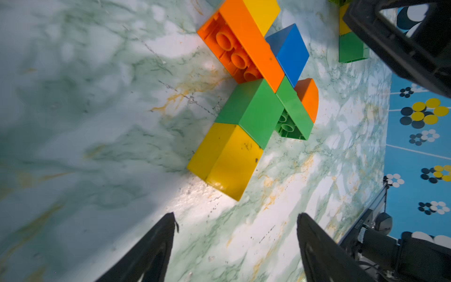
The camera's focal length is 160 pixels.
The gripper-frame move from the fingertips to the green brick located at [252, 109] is 0.014 meters right, 0.051 meters up and 0.045 meters forward.
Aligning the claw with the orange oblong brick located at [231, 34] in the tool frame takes 0.001 meters left and 0.095 meters up.
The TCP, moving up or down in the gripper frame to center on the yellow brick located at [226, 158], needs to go 0.028 meters up.
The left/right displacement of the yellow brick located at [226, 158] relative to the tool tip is 0.004 meters left.
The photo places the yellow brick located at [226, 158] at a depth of 0.103 meters.
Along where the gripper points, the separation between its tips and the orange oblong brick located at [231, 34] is 0.057 meters.
